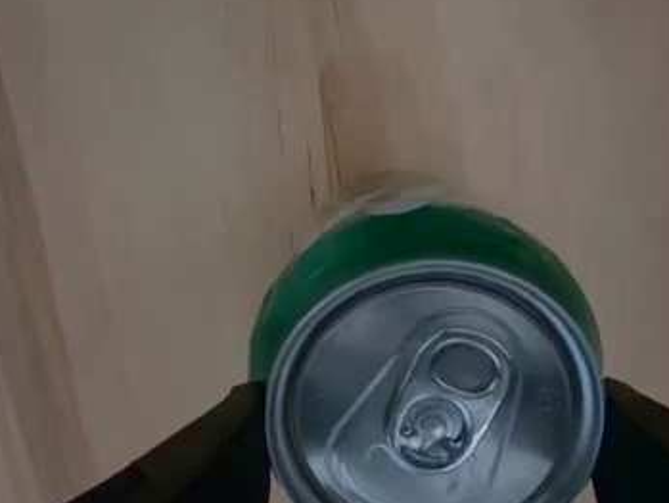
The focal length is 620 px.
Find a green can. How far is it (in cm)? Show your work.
Position in the image: (424, 350)
Opposite edges: (253, 378), (599, 378)
Apparent size = 599 − 253 = 346 px
True size ≈ 5.4 cm
Depth = focal length × true size / apparent size = 620 × 5.4 / 346 = 9.7 cm
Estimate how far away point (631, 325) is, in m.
0.234
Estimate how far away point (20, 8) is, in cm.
21.1
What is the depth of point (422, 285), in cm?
9.2
